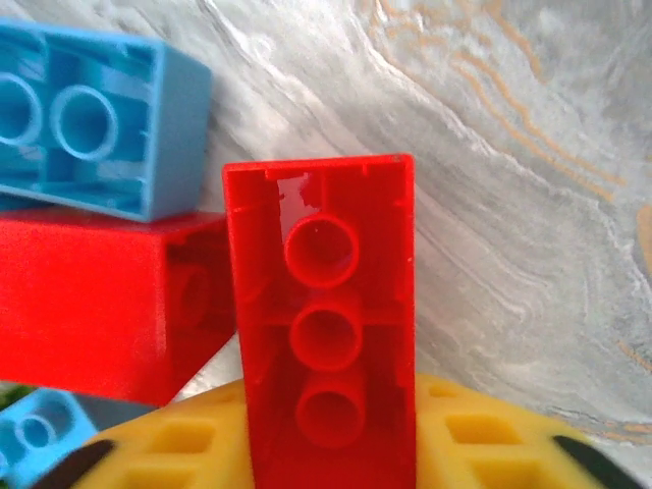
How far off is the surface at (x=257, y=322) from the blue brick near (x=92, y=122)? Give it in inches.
Roughly 2 inches.
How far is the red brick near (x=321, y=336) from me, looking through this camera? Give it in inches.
3 inches, roughly.
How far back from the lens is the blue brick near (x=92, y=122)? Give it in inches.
The depth is 3 inches.
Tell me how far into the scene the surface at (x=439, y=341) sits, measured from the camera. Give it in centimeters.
9 centimeters, roughly.
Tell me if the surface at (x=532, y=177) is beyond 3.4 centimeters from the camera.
yes
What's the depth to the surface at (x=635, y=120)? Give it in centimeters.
About 8 centimeters from the camera.
